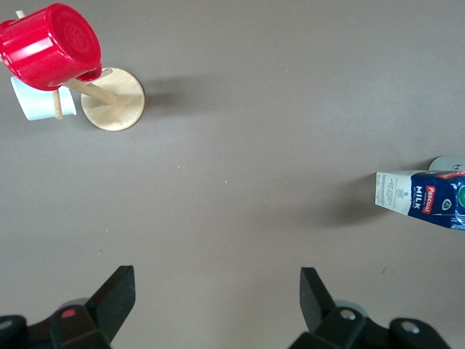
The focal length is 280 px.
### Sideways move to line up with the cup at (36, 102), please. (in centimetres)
left by 28.2 cm

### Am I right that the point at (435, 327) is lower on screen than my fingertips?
yes

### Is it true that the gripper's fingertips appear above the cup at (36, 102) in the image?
no

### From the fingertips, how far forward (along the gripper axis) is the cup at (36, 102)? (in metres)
0.260 m

